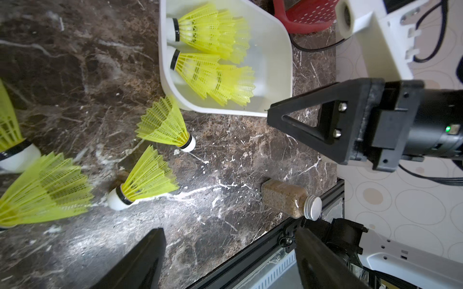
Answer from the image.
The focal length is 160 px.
> To make the shuttlecock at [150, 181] as far from the camera as the spice jar, which way would the shuttlecock need to move, toward the camera or away from the camera?
A. toward the camera
B. away from the camera
B
> Were the spice jar and the shuttlecock swapped, would the camera then see the shuttlecock to the left or right of the spice jar?
A. right
B. left
A
> If the spice jar slid steadily rightward across the picture while the shuttlecock stayed put, would their side-to-side gap shrink at first?
A. no
B. yes
A
